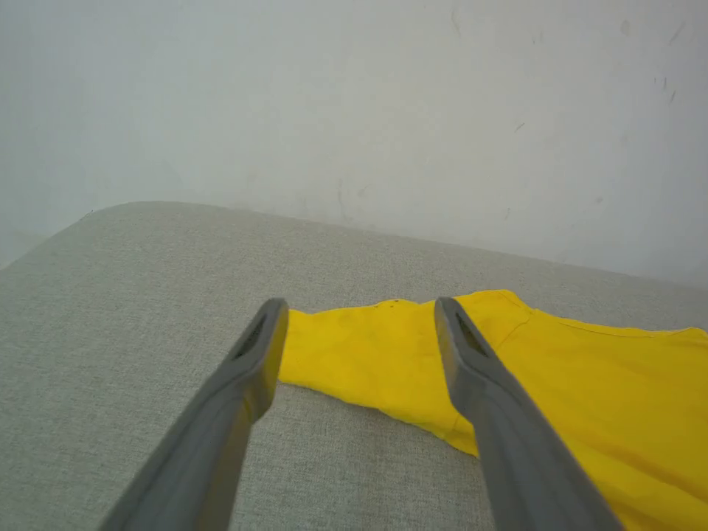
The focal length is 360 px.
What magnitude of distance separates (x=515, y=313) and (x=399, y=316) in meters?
0.105

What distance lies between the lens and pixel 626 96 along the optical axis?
455 mm

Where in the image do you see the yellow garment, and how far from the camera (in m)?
[605,399], 0.244 m

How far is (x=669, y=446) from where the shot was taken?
0.214m

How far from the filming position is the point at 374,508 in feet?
0.603

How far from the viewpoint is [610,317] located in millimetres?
334

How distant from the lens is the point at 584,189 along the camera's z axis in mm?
531

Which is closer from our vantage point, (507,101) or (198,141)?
(507,101)

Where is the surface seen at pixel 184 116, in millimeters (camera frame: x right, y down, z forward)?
(-259, -228, 573)

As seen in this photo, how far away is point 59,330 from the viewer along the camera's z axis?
0.276m

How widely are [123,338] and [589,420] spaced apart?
13.25 inches

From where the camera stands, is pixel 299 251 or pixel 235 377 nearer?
pixel 235 377

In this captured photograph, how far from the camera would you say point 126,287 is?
1.052 feet

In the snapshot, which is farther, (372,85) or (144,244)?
(372,85)

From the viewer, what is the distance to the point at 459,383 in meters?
0.083

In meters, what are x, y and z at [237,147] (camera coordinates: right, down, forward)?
(-0.182, -0.186, 0.586)

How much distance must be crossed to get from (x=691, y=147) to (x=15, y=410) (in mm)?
772

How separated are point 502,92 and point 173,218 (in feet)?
1.483
